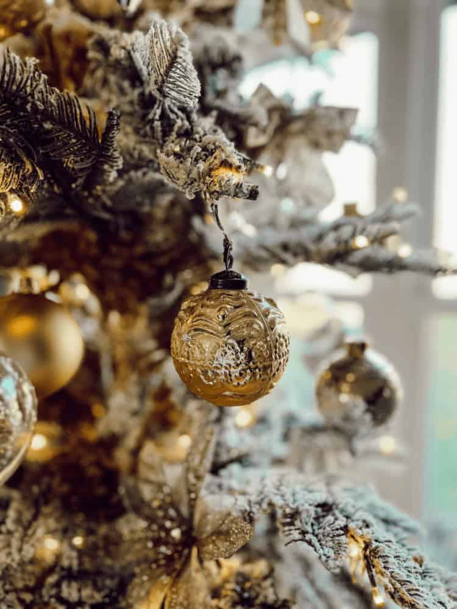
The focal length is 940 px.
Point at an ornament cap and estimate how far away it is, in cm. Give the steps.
Location: (228, 281)
Edge pixels: (209, 281), (247, 281)
Size in the image = 247 - 209 = 38 px
Actual size ~ 2.3 cm
Depth = focal length * actual size / size in the image = 940 * 2.3 / 38 = 56.9 cm
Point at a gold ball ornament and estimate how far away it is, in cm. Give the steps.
Location: (230, 343)
Edge pixels: (223, 271), (236, 405)
Size in the image = sqrt((236 - 223)**2 + (405 - 271)**2) = 135 px
Actual size ~ 8.3 cm
Depth = focal length * actual size / size in the image = 940 * 8.3 / 135 = 57.8 cm
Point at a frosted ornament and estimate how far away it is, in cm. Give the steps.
Location: (357, 390)
Edge pixels: (354, 436), (361, 340)
Size in the image = sqrt((361 - 354)**2 + (436 - 340)**2) = 96 px
Actual size ~ 8.5 cm
Depth = focal length * actual size / size in the image = 940 * 8.5 / 96 = 83.2 cm
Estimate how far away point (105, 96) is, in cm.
66.8
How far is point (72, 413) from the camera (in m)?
0.891
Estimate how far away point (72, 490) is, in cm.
81.1
